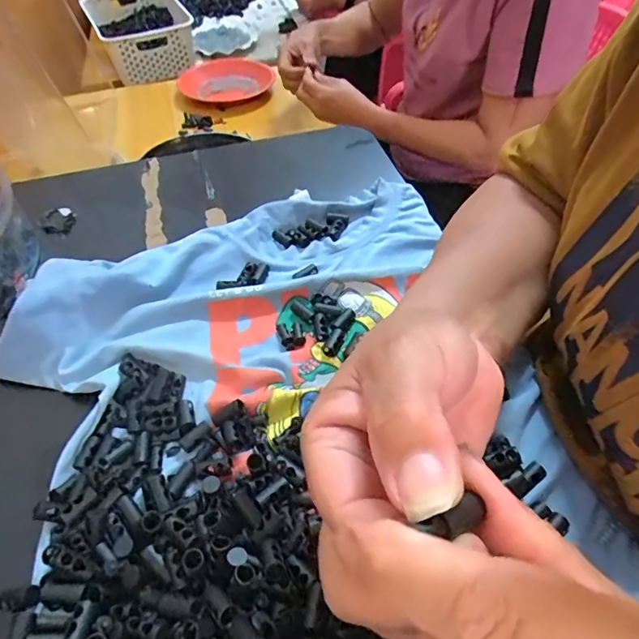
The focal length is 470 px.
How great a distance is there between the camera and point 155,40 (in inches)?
42.38

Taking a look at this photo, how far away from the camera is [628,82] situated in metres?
0.236

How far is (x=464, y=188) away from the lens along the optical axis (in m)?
0.861

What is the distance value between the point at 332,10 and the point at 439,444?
1.479m

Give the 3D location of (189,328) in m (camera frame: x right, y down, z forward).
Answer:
(-0.087, 0.006, 0.315)

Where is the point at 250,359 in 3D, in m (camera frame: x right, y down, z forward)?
(-0.043, 0.025, 0.297)

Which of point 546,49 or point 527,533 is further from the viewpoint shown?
point 546,49

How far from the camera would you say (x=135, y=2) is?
1.238 metres

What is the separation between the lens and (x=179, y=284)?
336 millimetres

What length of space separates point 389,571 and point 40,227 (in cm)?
39.1

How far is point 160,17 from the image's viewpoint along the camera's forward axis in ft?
4.060

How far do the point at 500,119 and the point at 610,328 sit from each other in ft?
1.989

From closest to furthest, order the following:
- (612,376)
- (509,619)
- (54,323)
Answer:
(509,619)
(612,376)
(54,323)

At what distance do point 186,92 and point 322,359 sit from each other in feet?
2.984

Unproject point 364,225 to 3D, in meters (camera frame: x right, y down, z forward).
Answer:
(0.036, -0.075, 0.374)

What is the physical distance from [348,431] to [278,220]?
0.246m

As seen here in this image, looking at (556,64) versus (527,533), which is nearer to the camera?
(527,533)

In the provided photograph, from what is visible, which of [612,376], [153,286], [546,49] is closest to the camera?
[612,376]

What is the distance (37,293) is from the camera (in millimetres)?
288

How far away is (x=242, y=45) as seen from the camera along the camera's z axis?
1.172 metres

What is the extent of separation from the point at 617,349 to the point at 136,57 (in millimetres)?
1177

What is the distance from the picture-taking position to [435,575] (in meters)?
0.099

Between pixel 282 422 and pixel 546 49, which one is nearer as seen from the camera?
pixel 282 422
